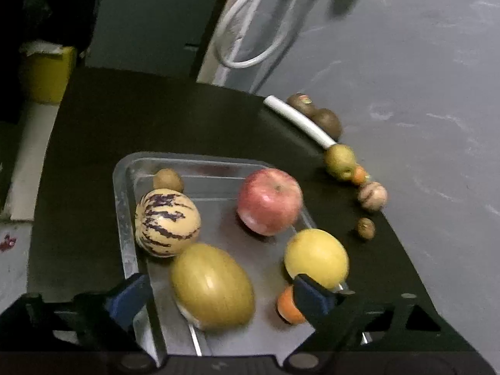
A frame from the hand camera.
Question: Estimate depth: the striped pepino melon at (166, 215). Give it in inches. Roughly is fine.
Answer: 8 inches

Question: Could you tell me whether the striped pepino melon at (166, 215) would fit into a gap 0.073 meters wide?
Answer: yes

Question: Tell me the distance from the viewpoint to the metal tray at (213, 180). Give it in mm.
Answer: 314 millimeters

